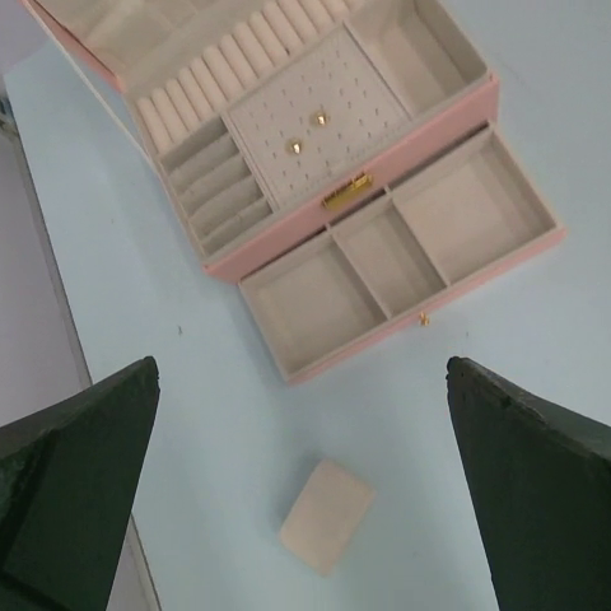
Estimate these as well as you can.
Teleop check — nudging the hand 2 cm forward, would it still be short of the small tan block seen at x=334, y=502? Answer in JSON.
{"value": true}

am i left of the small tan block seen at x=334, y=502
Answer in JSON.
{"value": true}

